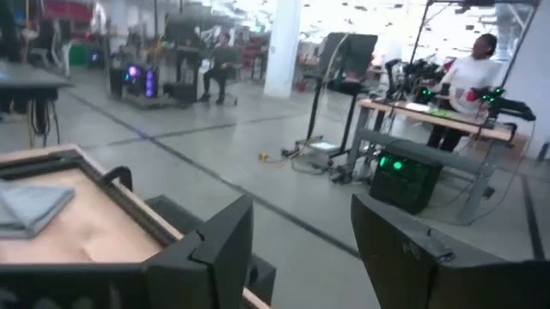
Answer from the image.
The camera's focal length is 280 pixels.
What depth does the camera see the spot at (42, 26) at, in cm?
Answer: Estimated at 441 centimeters.
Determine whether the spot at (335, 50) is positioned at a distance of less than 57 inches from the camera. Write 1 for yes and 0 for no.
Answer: 0
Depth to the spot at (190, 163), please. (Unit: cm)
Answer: I'd estimate 284 centimeters.
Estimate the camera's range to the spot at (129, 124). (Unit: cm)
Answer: Maybe 363 centimeters.
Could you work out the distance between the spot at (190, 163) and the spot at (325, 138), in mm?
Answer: I'd say 1871 millimeters.
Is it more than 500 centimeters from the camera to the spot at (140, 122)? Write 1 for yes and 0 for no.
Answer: 0
